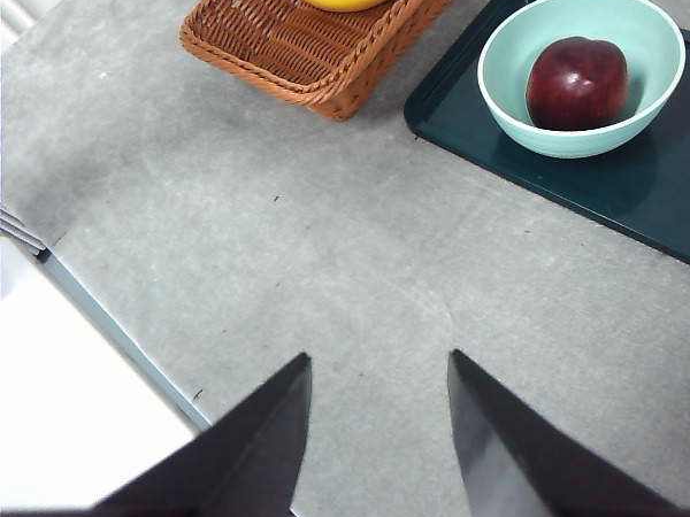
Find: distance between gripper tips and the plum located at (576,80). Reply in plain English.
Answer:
About 26.3 cm straight-line.
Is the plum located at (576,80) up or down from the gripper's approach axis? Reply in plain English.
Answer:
You'd move up.
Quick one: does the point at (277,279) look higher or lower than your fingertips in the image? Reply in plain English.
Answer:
The point at (277,279) is higher in the image.
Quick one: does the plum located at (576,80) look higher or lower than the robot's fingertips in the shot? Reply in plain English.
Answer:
In the shot, the plum located at (576,80) appears higher than the robot's fingertips.
